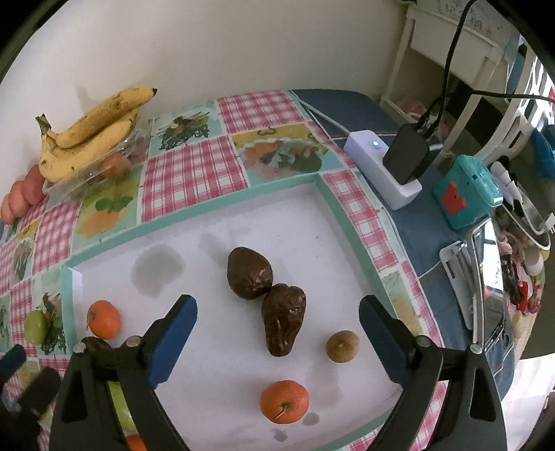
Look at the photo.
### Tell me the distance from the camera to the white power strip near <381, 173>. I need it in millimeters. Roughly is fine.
223 mm

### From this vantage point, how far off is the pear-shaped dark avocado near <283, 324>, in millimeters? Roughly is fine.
140 mm

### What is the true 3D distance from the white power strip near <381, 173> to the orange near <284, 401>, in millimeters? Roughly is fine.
248 mm

